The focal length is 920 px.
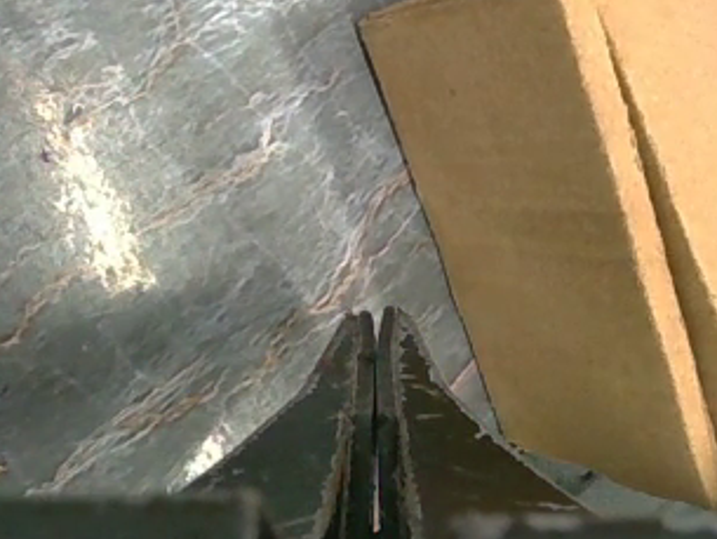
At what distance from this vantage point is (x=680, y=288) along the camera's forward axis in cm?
13.7

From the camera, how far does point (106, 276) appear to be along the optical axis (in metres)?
0.14

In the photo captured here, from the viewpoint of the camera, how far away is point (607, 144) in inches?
5.03

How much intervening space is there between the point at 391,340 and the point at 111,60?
60 mm

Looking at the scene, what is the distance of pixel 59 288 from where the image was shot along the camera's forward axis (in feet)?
0.46

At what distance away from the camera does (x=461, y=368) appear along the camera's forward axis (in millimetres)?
182

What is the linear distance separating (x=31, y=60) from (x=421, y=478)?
0.286 feet

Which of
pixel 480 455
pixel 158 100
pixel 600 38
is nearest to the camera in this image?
pixel 480 455

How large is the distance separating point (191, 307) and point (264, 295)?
0.044ft

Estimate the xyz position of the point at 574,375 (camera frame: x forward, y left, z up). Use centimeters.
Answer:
(15.9, -3.7, -1.8)

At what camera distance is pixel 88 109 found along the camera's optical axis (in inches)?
5.47

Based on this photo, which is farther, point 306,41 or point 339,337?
point 306,41

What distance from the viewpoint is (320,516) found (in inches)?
3.00

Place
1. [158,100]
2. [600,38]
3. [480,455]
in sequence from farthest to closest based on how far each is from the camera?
[158,100]
[600,38]
[480,455]

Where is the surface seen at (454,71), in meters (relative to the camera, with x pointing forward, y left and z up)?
(0.147, -0.016, 0.032)

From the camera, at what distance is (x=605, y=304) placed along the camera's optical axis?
144 millimetres

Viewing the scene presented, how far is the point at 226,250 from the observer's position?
154mm

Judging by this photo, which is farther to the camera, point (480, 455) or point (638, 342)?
point (638, 342)

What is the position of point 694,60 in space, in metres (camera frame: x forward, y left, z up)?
(0.134, -0.050, 0.031)

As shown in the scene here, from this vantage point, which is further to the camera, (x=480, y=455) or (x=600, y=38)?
(x=600, y=38)

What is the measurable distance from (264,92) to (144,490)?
6.7 cm

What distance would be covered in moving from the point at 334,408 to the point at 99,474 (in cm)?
5.6

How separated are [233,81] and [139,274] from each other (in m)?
0.04
